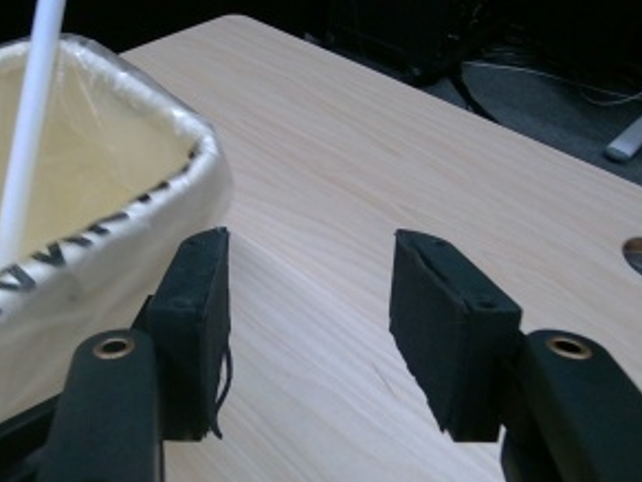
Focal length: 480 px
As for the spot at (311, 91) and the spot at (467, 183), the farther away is the spot at (311, 91).
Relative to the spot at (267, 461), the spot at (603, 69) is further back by 150.8 centimetres.
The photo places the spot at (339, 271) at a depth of 34.0 centimetres.
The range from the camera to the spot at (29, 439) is 5.9 centimetres.
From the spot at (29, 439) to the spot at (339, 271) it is 28.6 centimetres.
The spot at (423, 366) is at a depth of 8.8 centimetres.
